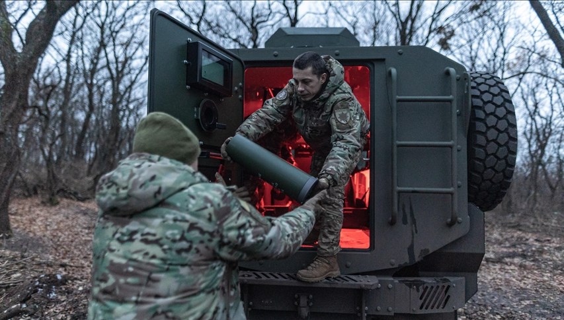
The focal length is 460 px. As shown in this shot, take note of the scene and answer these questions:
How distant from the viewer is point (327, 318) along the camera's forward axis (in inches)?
112

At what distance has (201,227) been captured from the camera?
1.58 meters

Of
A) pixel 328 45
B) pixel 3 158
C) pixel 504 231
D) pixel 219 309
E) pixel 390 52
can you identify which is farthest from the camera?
pixel 504 231

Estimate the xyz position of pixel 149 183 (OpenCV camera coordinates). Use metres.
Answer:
(-0.44, 0.08, 1.53)

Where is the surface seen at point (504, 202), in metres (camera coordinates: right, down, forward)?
(6.65, 1.28, 13.82)

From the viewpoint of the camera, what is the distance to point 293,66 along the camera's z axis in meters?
2.95

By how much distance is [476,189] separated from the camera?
9.93ft

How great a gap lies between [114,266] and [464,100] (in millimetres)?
2371

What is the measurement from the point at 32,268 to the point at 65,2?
4225 millimetres

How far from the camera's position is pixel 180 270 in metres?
1.59

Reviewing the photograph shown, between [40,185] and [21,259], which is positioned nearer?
[21,259]

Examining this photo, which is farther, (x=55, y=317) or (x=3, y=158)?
(x=3, y=158)

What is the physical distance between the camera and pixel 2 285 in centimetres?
437

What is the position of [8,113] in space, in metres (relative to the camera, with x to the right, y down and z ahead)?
(-3.69, -0.63, 6.26)

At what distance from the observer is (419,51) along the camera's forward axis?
309 cm

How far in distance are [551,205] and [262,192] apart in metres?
12.1

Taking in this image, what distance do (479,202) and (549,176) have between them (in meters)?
12.5

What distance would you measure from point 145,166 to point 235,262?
57 cm

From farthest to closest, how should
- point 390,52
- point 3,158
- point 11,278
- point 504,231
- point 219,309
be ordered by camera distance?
1. point 504,231
2. point 3,158
3. point 11,278
4. point 390,52
5. point 219,309

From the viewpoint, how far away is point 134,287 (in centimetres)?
156

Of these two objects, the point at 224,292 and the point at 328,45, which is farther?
the point at 328,45

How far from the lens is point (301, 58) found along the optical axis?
9.57 feet

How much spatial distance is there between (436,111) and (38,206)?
12.3m
